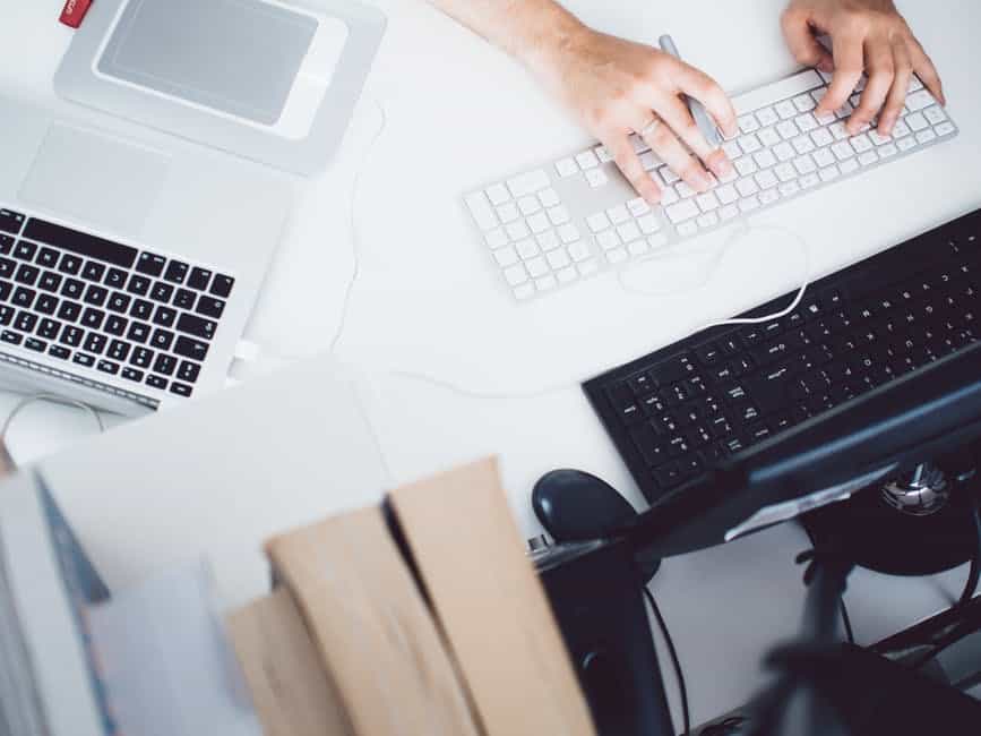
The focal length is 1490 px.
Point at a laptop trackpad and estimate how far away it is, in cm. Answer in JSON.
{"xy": [95, 179], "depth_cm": 121.8}
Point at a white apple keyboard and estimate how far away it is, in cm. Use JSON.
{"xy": [628, 229], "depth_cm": 127.2}
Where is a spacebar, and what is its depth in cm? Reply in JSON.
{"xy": [777, 92], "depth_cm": 133.2}
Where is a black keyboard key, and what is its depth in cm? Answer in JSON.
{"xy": [79, 242], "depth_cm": 119.3}
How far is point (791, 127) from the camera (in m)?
1.319
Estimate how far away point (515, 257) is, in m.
1.258
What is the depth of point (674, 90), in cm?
129.8
